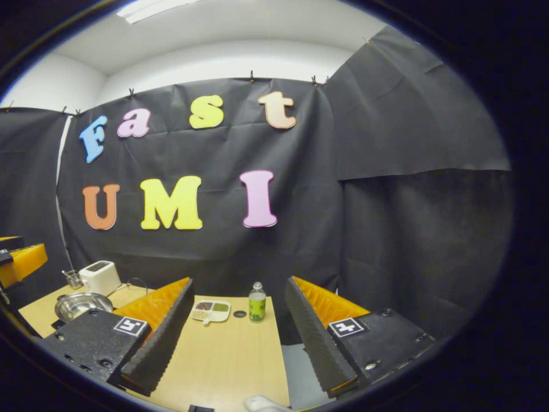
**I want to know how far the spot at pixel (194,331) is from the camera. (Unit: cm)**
48 cm

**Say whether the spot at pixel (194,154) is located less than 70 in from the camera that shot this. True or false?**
true

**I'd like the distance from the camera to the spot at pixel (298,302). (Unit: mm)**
115 mm

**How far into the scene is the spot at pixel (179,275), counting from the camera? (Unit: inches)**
33 in

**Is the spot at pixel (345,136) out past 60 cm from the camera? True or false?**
true

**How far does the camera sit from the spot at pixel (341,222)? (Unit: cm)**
94 cm

